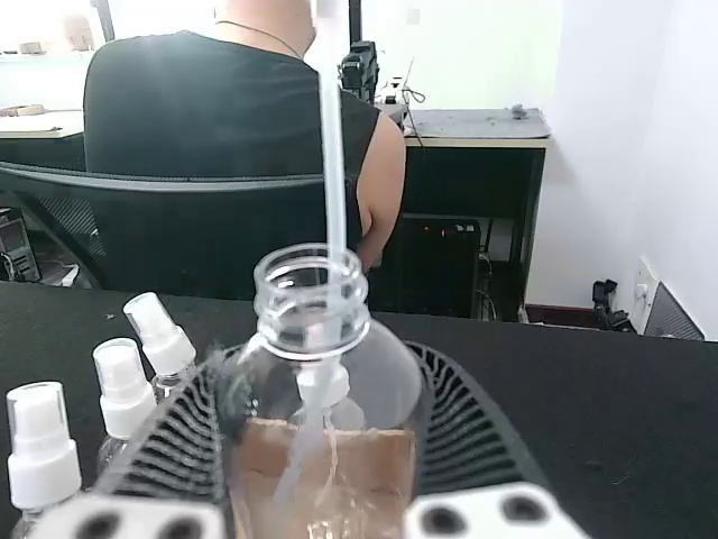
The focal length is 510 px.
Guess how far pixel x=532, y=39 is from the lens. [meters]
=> 1.839 meters.
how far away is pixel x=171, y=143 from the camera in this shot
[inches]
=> 27.1 inches.
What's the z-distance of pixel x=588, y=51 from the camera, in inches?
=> 63.0 inches.
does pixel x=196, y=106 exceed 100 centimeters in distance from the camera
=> No.
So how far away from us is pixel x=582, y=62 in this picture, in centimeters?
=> 161.9 centimeters.
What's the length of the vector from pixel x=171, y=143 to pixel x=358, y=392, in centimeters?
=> 66.2 centimeters.
